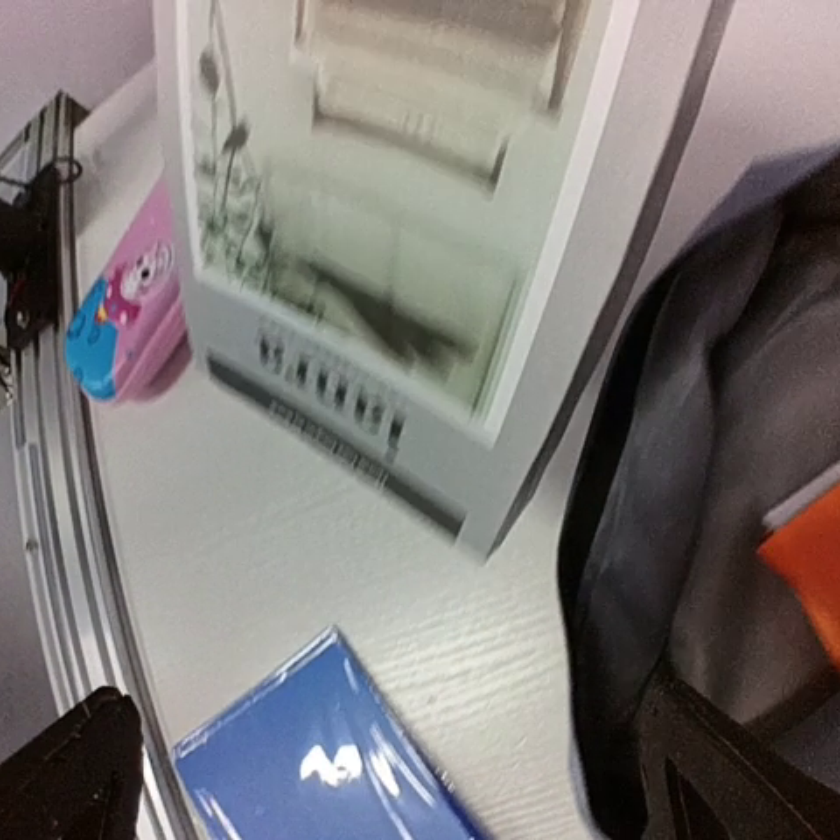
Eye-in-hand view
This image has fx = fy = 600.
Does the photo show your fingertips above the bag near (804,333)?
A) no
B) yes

A) no

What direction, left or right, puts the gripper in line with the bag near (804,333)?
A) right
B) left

A) right

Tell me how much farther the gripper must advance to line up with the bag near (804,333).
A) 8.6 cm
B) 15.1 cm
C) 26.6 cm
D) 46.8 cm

B) 15.1 cm

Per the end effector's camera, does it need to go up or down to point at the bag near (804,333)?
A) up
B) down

A) up

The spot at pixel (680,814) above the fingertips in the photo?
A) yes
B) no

B) no

